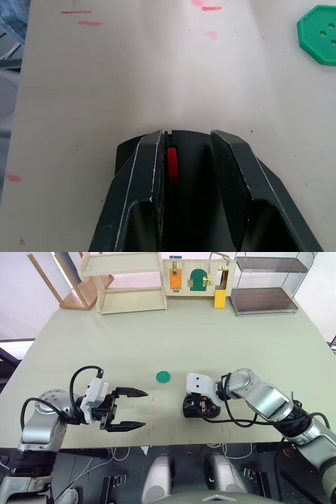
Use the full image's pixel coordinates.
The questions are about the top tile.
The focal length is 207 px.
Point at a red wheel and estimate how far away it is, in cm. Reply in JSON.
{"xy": [171, 162], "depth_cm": 9.2}
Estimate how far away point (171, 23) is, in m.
0.140
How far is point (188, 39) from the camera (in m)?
0.137
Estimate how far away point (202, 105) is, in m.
0.124
